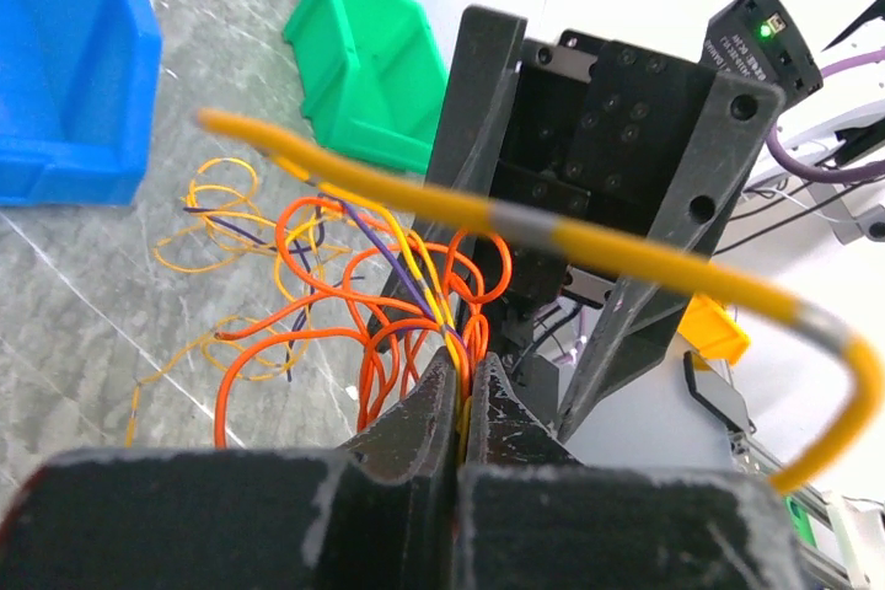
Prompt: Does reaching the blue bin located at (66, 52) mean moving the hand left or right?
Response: Left

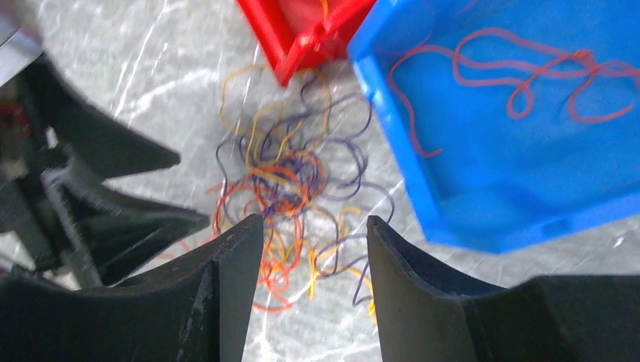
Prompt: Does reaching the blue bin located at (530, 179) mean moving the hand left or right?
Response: Right

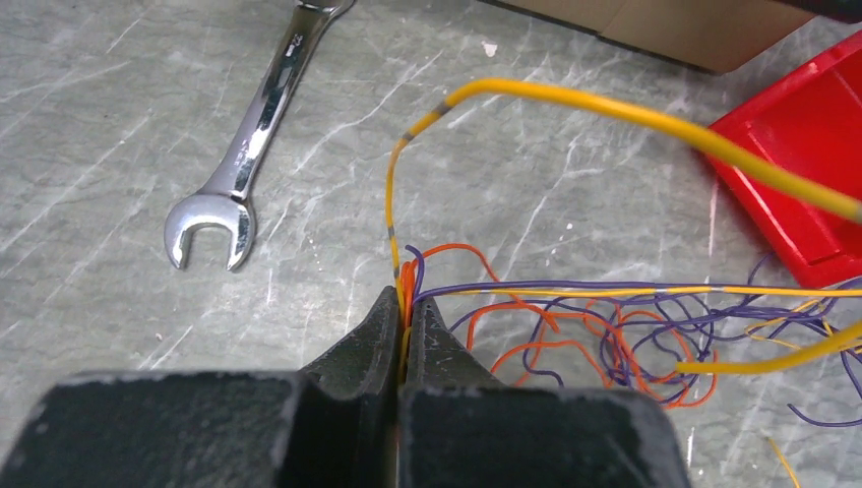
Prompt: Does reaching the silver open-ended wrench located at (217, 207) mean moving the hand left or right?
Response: Left

